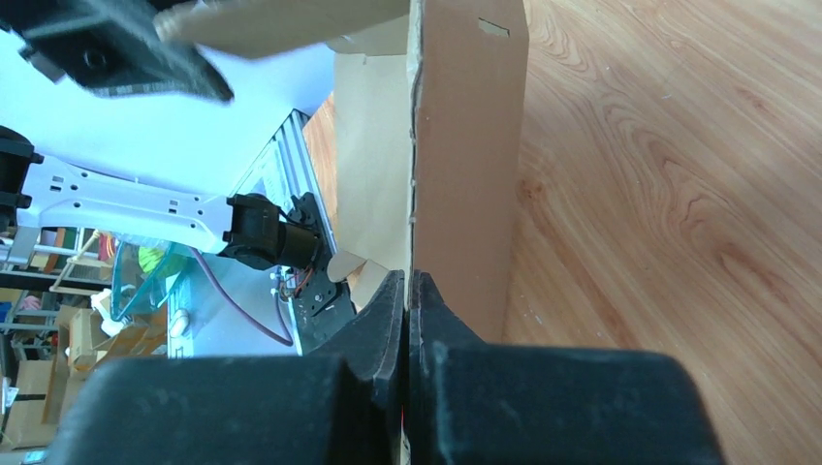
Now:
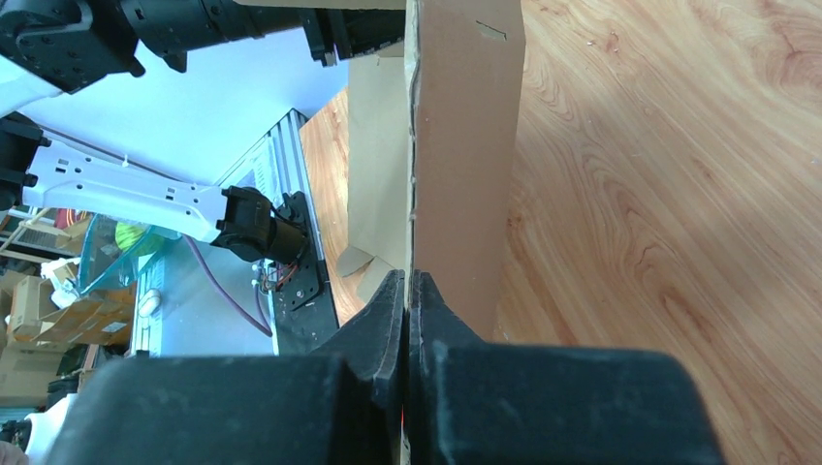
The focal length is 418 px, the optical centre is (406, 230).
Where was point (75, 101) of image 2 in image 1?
[75, 132]
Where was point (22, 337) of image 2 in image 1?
[82, 367]
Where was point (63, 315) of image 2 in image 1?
[114, 343]
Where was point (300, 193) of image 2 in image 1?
[309, 194]
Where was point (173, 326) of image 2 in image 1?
[202, 344]
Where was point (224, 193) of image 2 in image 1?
[229, 202]
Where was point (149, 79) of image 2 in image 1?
[146, 98]
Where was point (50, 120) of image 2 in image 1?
[58, 152]
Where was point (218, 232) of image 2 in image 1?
[225, 243]
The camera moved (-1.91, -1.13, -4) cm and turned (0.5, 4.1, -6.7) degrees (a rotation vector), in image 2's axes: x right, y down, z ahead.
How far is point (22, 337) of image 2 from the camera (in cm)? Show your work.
Match in image 1: (82, 367)
Lens distortion: small
With the camera's turn undone = (82, 367) rotated by (-0.5, -4.1, 6.7) degrees = (15, 337)
Parallax in x = 15 - 22 = -7 px, too small to triangulate
Estimated depth ≈ 273.0 cm
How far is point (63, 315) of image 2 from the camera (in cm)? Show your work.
Match in image 1: (114, 343)
Lens distortion: small
With the camera's turn undone = (114, 343) rotated by (-0.5, -4.1, 6.7) degrees = (54, 315)
Parallax in x = 54 - 63 = -9 px, too small to triangulate
Estimated depth ≈ 243.7 cm
